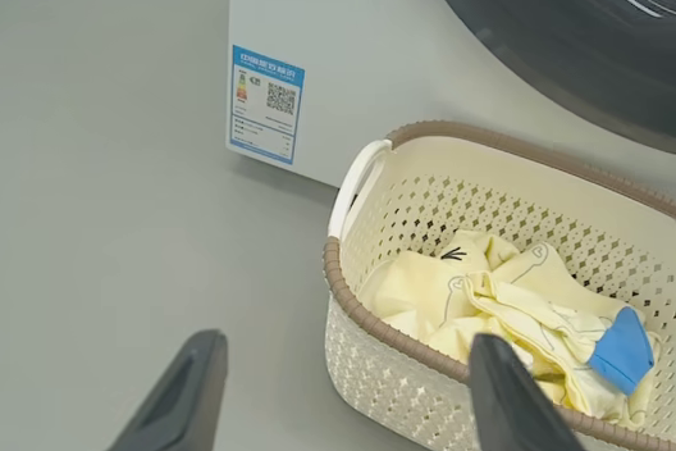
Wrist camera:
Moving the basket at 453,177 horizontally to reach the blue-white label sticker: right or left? left
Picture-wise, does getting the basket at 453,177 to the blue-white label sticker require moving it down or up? up
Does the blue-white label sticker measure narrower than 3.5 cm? no
